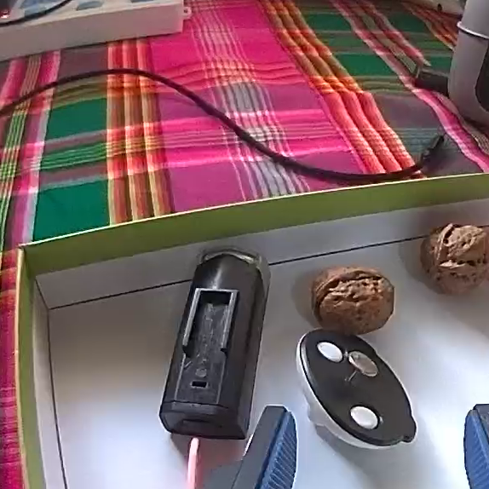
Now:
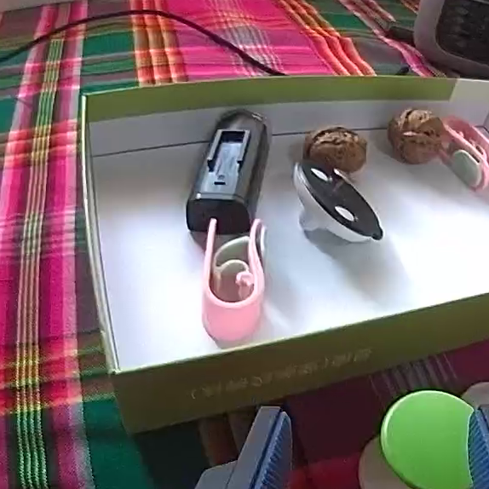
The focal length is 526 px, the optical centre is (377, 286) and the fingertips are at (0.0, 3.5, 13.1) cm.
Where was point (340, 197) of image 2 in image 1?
[357, 388]
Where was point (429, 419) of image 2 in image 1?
out of view
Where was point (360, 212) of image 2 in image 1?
[384, 404]
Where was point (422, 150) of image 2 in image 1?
[465, 283]
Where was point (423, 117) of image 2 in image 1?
[466, 241]
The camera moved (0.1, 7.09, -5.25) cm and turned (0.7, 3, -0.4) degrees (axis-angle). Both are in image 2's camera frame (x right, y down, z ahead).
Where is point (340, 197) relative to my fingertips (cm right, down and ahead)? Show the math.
Match in image 1: (357, 388)
Lens distortion: small
Corrected for the turn = (357, 388) rotated by (-0.7, -3, 0.4) degrees = (329, 395)
Disparity in y = 395 - 197 = 198 px
Pixels from centre = 395 - 286 = 109 px
Depth = (focal length * move down - pixels from centre * move ahead) / disparity = (526 * 7.09 - 109 * (-5.25)) / 198 = (3729.34 - (-572.25)) / 198 = 4301.59 / 198 = 21.7 cm
Right of the camera = (x - centre x) * depth / focal length = (340 - 377) * 21.7 / 526 = -1.5 cm
Down from the camera = (y - centre y) * depth / focal length = (197 - 286) * 21.7 / 526 = -3.7 cm
Offset = (right, down, depth) - fingertips = (-1.5, -3.7, 21.7) - (0.0, 3.5, 13.1) = (-1.5, -7.2, 8.6) cm
Between the fingers? no
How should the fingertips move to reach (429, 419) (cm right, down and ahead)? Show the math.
Match in image 1: out of view, so can't triangulate
Depth ≈ 14.6 cm
Right of the camera = (x - centre x) * depth / focal length = (429 - 377) * 14.6 / 526 = 1.4 cm
Down from the camera = (y - centre y) * depth / focal length = (419 - 286) * 14.6 / 526 = 3.7 cm
Offset = (right, down, depth) - fingertips = (1.4, 3.7, 14.6) - (0.0, 3.5, 13.1) = (1.4, 0.2, 1.5) cm
Between the fingers? maybe
